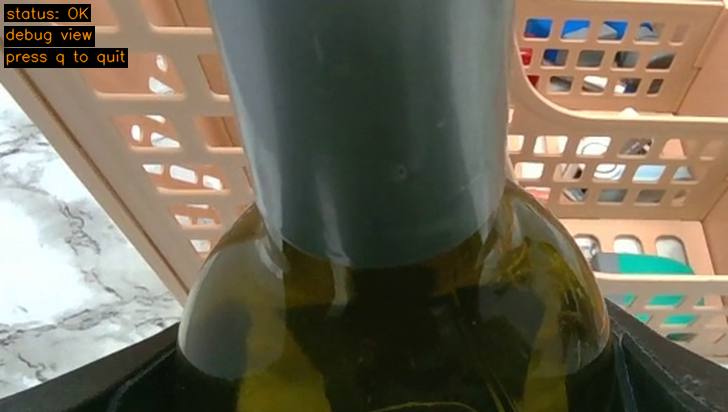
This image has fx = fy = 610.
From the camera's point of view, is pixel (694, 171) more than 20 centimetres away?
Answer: Yes
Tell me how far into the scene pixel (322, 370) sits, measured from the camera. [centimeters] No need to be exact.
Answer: It's 8 centimetres away.
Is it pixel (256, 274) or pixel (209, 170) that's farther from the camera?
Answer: Pixel (209, 170), it's more distant.
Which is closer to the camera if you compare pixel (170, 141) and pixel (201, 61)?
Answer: Pixel (201, 61) sits closer.
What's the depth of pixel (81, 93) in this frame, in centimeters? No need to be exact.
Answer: 15 centimetres, roughly.
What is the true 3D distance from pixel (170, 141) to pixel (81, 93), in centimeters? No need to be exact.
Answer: They're about 3 centimetres apart.
